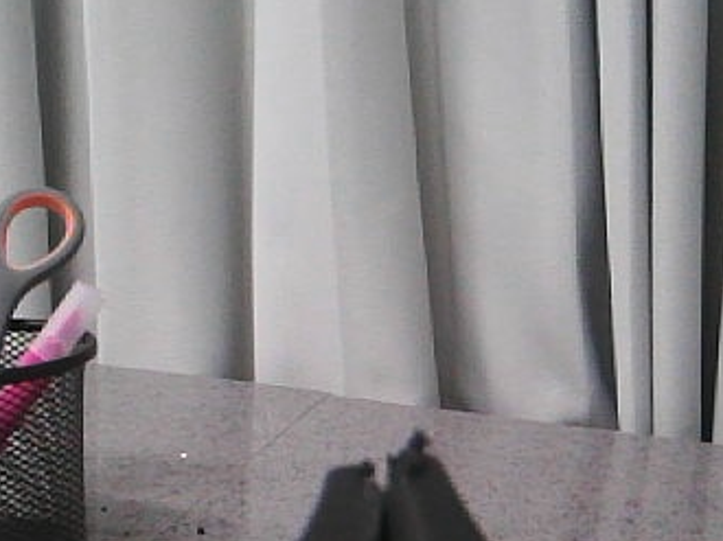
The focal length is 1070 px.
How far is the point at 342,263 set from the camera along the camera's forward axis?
2.283 ft

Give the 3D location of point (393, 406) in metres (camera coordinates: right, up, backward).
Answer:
(0.021, -0.088, -0.699)

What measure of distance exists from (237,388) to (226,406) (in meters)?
0.038

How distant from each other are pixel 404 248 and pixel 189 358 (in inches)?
6.97

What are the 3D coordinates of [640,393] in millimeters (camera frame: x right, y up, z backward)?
(177, -77, -676)

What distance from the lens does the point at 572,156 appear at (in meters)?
0.677

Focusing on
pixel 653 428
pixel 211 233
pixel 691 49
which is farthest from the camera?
pixel 211 233

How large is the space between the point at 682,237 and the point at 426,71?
19.5cm

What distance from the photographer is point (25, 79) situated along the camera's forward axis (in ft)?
2.486

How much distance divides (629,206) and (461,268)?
0.124 meters

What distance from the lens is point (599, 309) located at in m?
0.701

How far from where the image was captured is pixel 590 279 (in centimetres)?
69.6

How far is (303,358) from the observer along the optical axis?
72.8 centimetres

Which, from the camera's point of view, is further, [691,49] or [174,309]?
[174,309]

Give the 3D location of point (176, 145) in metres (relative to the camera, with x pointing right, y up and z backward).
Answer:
(-0.125, 0.085, -0.729)

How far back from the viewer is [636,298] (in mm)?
665

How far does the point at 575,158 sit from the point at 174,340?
0.303 m

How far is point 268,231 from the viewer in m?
0.723

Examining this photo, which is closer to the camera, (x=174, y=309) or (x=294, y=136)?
(x=294, y=136)

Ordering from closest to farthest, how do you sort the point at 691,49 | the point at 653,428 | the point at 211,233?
the point at 691,49 < the point at 653,428 < the point at 211,233

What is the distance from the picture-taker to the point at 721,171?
65.7 cm

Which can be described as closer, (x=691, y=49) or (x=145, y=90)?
(x=691, y=49)

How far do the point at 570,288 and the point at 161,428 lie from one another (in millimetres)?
273
